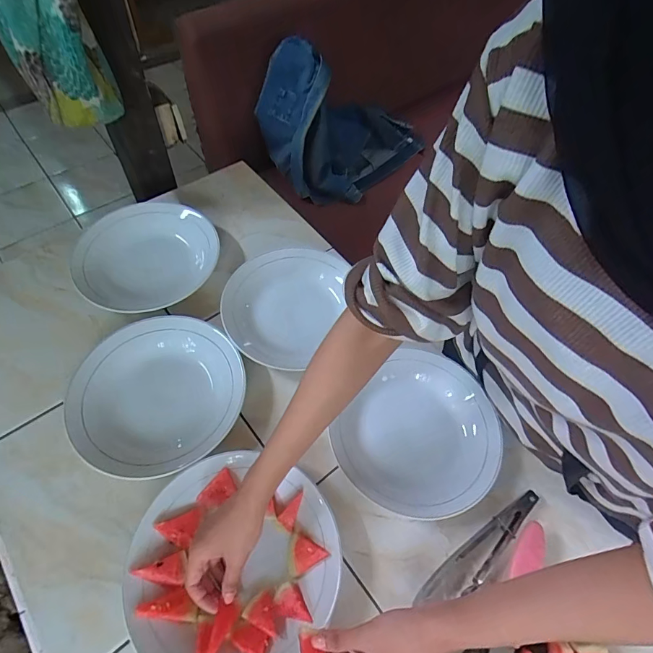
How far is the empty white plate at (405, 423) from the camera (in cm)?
53.8
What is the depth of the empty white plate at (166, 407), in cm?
54.0
